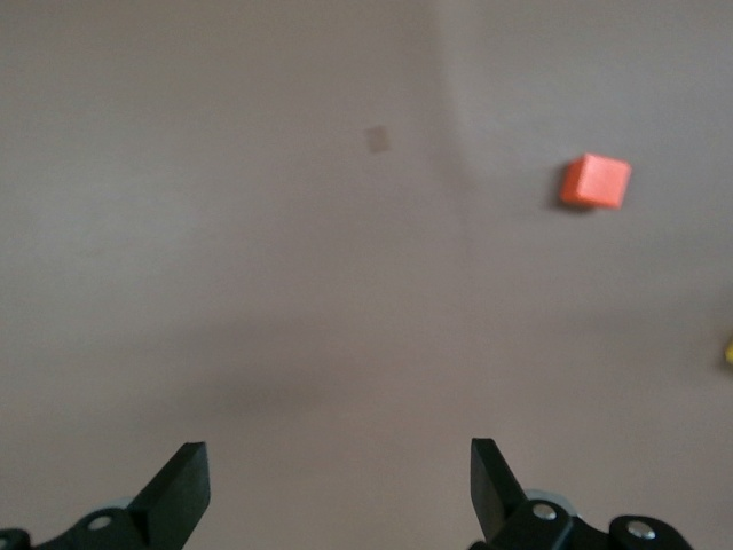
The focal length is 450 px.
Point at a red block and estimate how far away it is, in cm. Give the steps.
Pixel: (597, 178)
Opposite edges: (591, 205), (601, 156)
Size in pixels = sqrt((601 - 591)^2 + (205 - 156)^2) = 50 px
Physical size ≈ 5.5 cm
Depth = focal length * physical size / size in pixels = 450 * 5.5 / 50 = 49.5 cm
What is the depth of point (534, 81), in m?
0.526
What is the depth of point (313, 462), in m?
0.596
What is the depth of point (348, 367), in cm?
57.7
